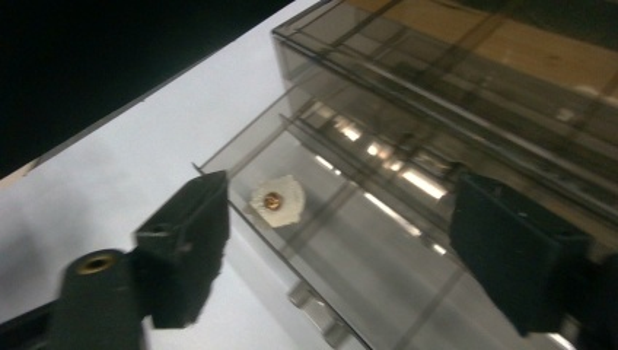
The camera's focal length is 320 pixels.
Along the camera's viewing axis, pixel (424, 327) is 183 mm out.
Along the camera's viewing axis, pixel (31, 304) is 226 mm out.
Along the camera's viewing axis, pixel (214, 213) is 81 mm out.
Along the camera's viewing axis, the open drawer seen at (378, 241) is 214 mm out.
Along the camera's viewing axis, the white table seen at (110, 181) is 282 mm out.
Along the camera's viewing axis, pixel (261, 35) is 376 mm out.
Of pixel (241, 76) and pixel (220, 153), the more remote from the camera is pixel (241, 76).
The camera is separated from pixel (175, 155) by 288 mm.
